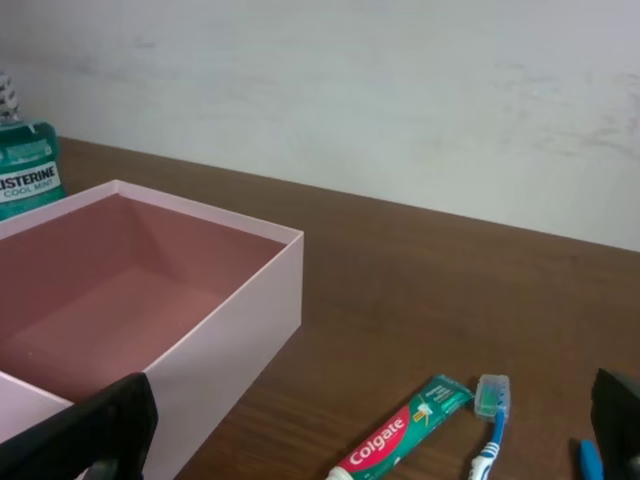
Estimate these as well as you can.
Question: After a 90-degree clockwise rotation of the image, is the toothpaste tube positioned above or below the teal mouthwash bottle at (3, 147)?
1) above
2) below
Answer: 2

Question: If detections are sorted by top-left-origin y in ascending order, which comes first, the toothpaste tube or the teal mouthwash bottle at (3, 147)?
1) the toothpaste tube
2) the teal mouthwash bottle
Answer: 2

Question: If the photo were rotated 180 degrees, which side would the teal mouthwash bottle at (3, 147) end up on, right or left?
1) right
2) left
Answer: 1

